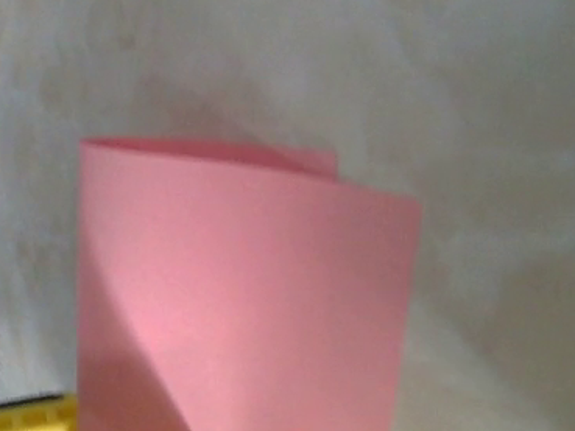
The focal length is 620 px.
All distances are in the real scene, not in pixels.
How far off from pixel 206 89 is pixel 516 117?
8.5 cm

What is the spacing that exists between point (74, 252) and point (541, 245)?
7.40 inches

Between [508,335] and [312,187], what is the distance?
0.050 metres

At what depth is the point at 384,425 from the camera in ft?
0.402

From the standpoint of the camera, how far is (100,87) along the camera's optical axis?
0.205m

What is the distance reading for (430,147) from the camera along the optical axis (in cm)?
10.9

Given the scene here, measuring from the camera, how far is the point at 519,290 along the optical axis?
0.099 metres

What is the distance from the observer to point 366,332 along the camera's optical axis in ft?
0.406

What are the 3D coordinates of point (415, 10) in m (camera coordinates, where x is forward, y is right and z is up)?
(0.109, 0.022, 0.036)

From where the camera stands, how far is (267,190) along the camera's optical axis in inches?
5.59

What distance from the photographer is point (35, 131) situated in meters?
0.258

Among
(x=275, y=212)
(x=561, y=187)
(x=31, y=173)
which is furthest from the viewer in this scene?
(x=31, y=173)

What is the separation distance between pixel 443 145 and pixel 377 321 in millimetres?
37

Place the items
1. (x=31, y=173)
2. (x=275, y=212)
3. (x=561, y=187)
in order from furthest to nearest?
(x=31, y=173)
(x=275, y=212)
(x=561, y=187)

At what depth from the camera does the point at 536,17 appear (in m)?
0.093

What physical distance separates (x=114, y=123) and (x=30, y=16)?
0.289 ft

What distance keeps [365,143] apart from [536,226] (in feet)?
0.121

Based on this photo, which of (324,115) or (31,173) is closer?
(324,115)

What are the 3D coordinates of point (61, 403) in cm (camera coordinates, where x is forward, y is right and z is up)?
(20.0, -7.6, -6.4)

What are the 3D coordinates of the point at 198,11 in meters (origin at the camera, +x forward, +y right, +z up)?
(0.159, -0.023, 0.053)

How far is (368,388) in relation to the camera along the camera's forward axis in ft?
0.410

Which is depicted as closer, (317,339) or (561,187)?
(561,187)
